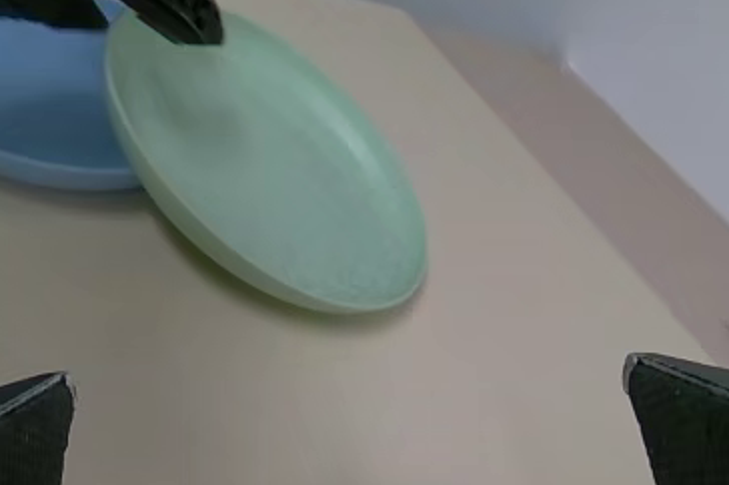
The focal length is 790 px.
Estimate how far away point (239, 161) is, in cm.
40.2
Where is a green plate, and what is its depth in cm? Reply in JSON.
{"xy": [259, 159], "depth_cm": 41.3}
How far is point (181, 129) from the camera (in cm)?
38.4
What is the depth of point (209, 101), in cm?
40.7
